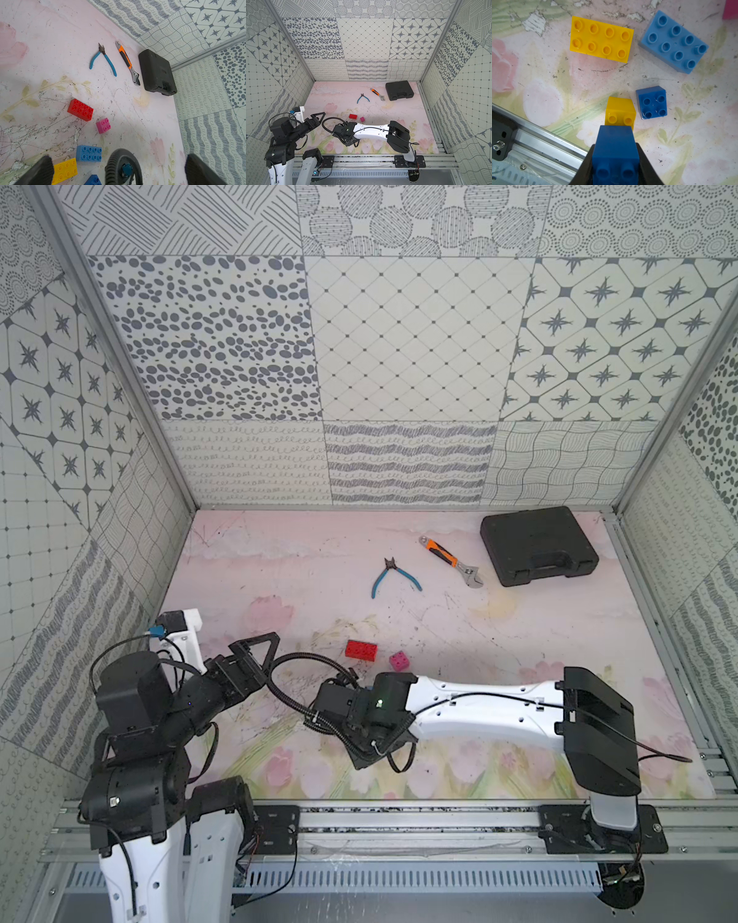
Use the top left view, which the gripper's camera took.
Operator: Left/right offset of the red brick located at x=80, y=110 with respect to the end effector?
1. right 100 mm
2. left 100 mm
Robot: 2
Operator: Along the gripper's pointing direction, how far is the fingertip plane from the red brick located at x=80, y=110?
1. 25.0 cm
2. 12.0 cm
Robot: 1
